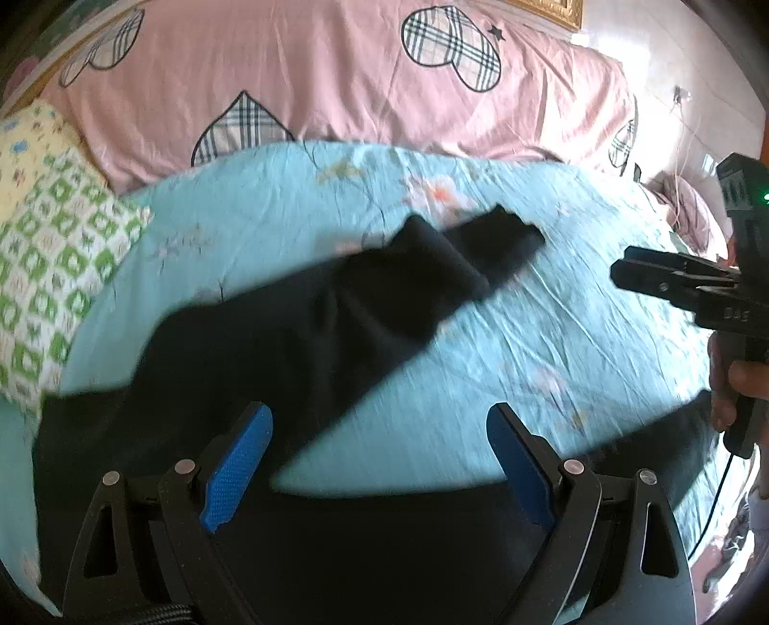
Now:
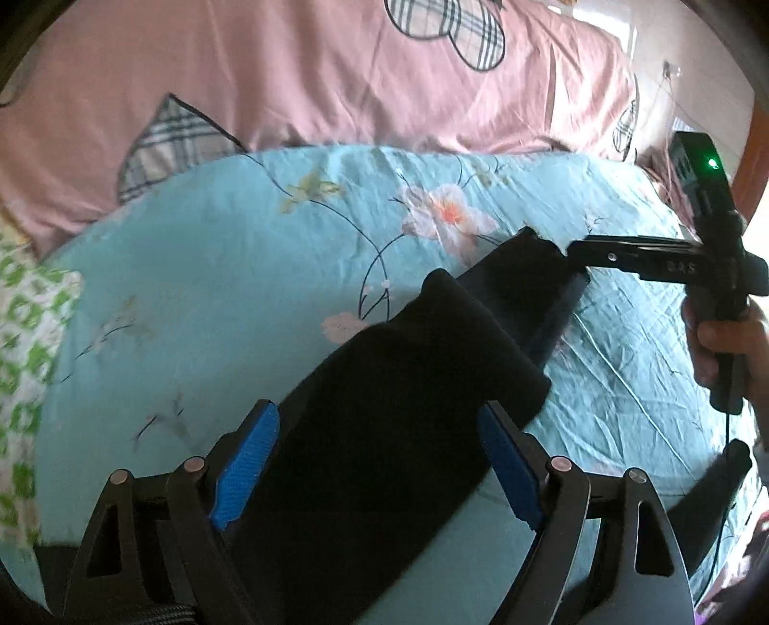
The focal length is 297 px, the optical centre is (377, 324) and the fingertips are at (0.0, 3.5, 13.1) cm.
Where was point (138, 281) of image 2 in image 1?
[200, 217]
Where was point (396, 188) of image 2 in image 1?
[402, 175]
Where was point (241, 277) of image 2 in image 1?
[282, 219]
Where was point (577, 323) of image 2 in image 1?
[530, 270]
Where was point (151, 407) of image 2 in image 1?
[199, 295]
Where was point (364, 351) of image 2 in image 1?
[358, 262]
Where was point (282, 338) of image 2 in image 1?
[306, 252]
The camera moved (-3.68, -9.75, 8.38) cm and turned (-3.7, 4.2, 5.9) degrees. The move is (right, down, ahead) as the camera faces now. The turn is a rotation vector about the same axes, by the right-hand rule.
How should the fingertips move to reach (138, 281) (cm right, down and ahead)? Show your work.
In image 1: (200, 217)
Lens distortion: too large to triangulate
Depth: about 22.0 cm
Right of the camera: about -23.7 cm
Down from the camera: about -4.2 cm
Offset = (right, down, depth) - fingertips = (-23.7, -4.2, 22.0) - (0.0, 3.5, 13.1) = (-23.7, -7.7, 8.9) cm
Would the fingertips close on that exact spot? no
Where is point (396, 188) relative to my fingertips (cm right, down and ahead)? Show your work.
In image 1: (402, 175)
Lens distortion: too large to triangulate
Depth: about 29.6 cm
Right of the camera: about 2.0 cm
Down from the camera: about -14.6 cm
Offset = (right, down, depth) - fingertips = (2.0, -14.6, 29.6) - (0.0, 3.5, 13.1) = (2.0, -18.1, 16.5) cm
Would the fingertips close on that exact spot? no
